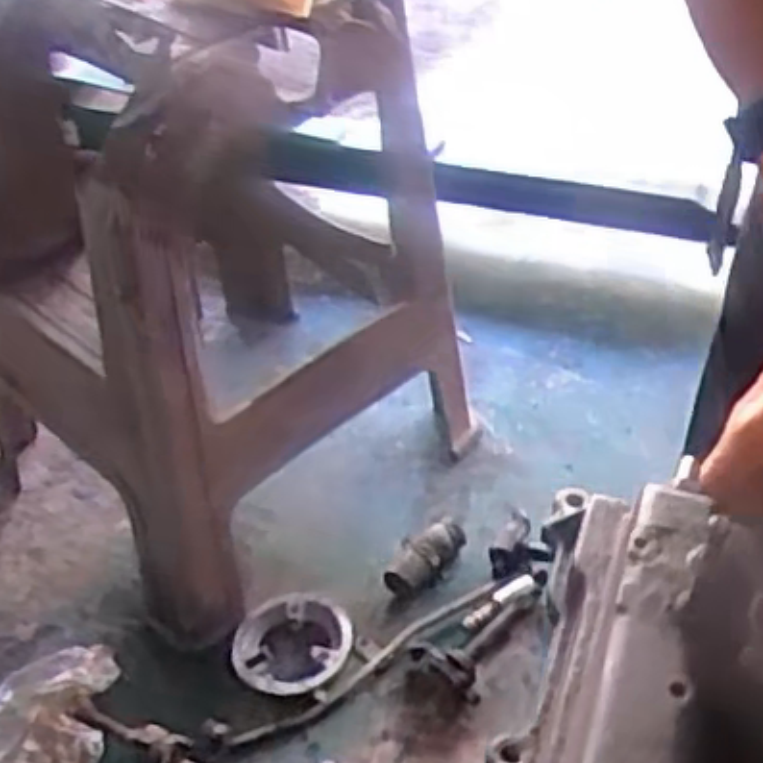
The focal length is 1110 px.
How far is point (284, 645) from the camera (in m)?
1.157
